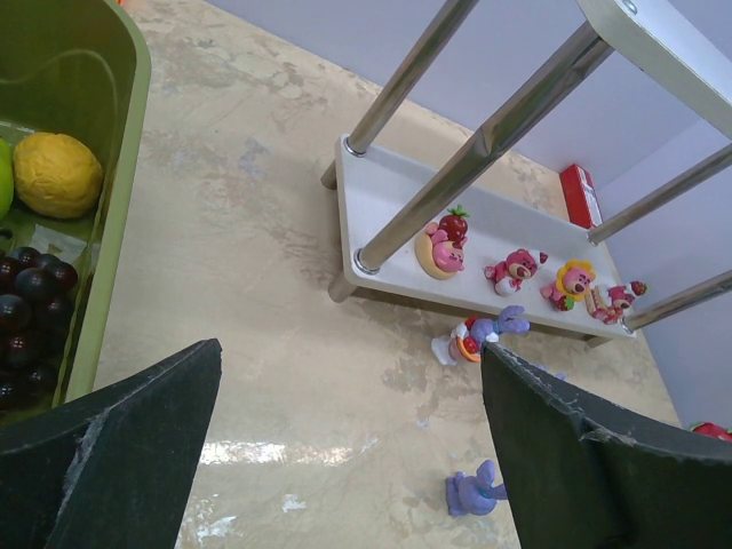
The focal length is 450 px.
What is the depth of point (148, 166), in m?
0.44
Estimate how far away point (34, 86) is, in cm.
33.6
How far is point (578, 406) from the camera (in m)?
0.09
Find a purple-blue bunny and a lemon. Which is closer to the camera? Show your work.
Purple-blue bunny: at (471, 494), depth ≈ 40.5 cm
Lemon: at (60, 176), depth ≈ 30.9 cm
Depths: 30.9 < 40.5
Closer to the camera: lemon
